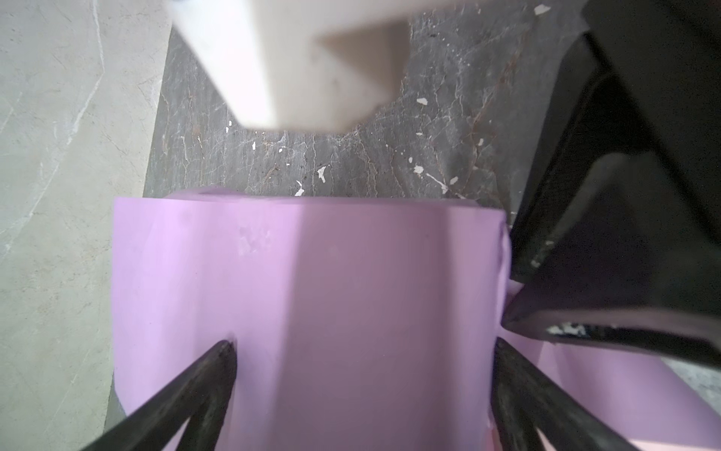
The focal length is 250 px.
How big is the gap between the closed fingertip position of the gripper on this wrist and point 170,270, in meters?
0.094

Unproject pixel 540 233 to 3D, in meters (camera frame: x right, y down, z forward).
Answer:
(0.058, 0.006, 0.081)

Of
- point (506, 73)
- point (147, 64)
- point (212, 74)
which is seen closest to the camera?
point (212, 74)

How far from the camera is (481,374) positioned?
7.8cm

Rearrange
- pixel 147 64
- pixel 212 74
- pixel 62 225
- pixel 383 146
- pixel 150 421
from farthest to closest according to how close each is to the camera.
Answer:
pixel 147 64 > pixel 62 225 > pixel 383 146 > pixel 150 421 > pixel 212 74

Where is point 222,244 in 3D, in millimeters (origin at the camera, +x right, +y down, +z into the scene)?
(-56, 12, 103)

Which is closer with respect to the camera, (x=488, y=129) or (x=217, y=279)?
(x=217, y=279)

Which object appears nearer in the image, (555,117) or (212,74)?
(212,74)

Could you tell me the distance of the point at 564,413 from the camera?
0.200 feet

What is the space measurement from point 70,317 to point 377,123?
20.13 inches

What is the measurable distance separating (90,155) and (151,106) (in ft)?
0.342

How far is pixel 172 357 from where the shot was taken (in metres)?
0.115

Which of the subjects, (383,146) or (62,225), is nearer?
(383,146)

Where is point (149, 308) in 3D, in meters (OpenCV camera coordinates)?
(-0.105, 0.044, 0.125)

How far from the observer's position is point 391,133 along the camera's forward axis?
15.3cm

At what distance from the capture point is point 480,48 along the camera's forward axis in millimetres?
129

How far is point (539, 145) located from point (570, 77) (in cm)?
1.8

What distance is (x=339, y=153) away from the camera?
174 millimetres

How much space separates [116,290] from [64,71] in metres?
0.366

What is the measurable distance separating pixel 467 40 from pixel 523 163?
0.069 meters

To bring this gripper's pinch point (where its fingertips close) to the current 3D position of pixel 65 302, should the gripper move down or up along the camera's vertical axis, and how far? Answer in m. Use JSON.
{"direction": "down", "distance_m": 0.067}

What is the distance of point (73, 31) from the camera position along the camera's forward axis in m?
0.321

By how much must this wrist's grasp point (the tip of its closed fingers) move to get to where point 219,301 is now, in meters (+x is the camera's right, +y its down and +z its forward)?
(-0.056, -0.017, 0.008)

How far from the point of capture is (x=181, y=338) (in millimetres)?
112

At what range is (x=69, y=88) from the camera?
0.326 m

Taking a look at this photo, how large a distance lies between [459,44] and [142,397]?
9.34 inches

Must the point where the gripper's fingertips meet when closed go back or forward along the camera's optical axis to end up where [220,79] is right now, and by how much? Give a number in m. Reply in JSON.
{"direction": "back", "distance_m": 0.054}
